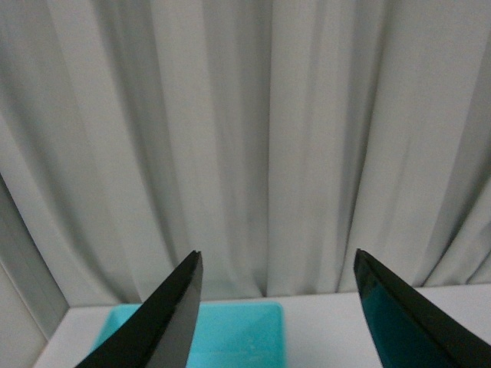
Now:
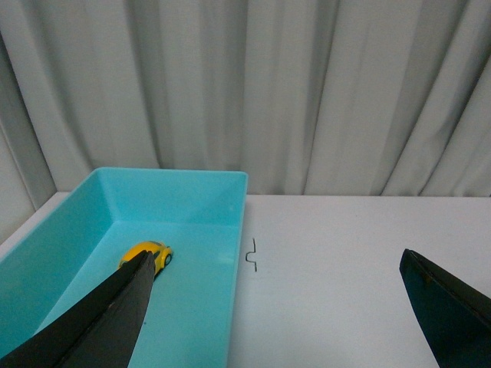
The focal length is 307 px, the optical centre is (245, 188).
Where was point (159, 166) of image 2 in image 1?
hidden
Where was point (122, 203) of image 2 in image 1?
hidden
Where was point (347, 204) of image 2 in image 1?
hidden
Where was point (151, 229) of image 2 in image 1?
hidden
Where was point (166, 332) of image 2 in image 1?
out of view
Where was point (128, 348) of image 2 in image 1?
on the gripper
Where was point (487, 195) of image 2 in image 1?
out of view
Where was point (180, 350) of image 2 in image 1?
out of view
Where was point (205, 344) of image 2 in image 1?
out of view
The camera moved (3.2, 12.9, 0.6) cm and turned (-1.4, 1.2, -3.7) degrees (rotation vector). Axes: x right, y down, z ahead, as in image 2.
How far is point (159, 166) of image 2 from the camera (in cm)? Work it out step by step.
Same point in image 1: hidden, so can't triangulate
Depth by eye ≈ 53.4 cm
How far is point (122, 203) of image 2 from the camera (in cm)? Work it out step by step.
Same point in image 1: hidden, so can't triangulate
Depth by eye ≈ 50.8 cm
